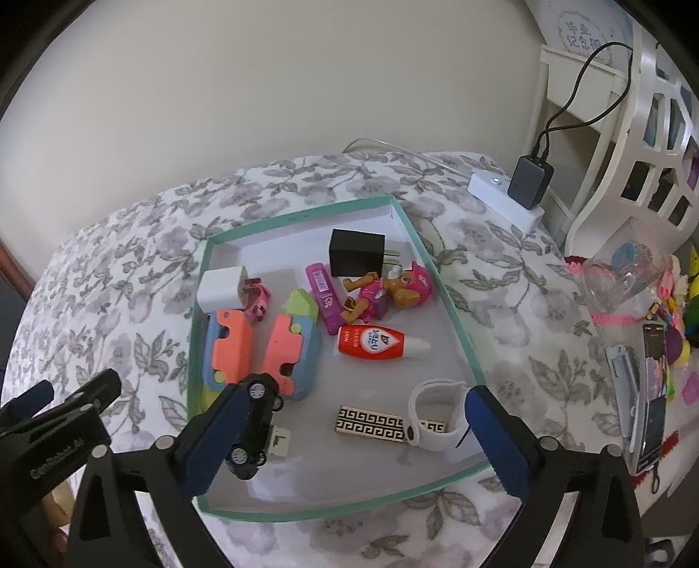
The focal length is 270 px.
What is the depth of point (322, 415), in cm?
19.9
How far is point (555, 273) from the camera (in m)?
0.27
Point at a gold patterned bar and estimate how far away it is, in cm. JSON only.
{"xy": [353, 420], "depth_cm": 18.1}
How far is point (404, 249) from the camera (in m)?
0.29
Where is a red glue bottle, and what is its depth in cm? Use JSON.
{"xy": [365, 342], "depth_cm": 20.9}
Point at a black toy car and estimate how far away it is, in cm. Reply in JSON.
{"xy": [246, 456], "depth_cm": 13.3}
